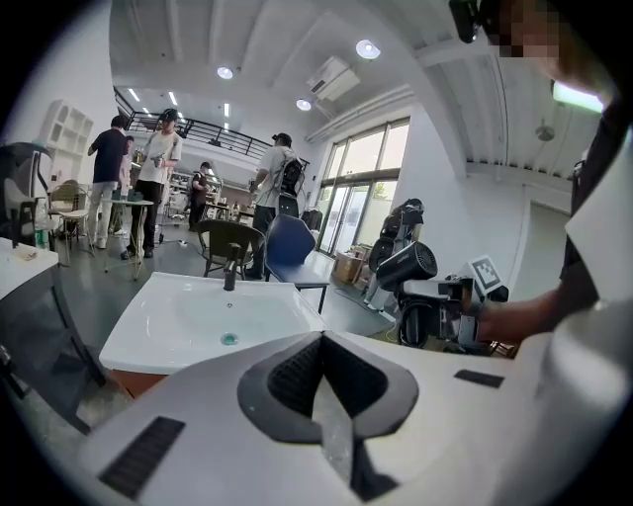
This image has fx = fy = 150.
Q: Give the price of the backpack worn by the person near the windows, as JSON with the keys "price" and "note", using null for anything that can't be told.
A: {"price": null, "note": "The photo doesn't show what the backpack cost."}
Q: How much further away from here is point [382, 134] than the spot near [407, 266]? No need to be exact.
A: 3.3m
Q: Depth estimate for point [204, 155], please. No need to be exact.
A: 4.1m
Q: Estimate depth: point [314, 295]. No need to be exact.
A: 1.8m
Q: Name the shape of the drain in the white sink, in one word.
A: Round
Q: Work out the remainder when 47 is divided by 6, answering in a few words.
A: The remainder is 5.
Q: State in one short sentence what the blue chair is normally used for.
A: It is normally used for sitting on.
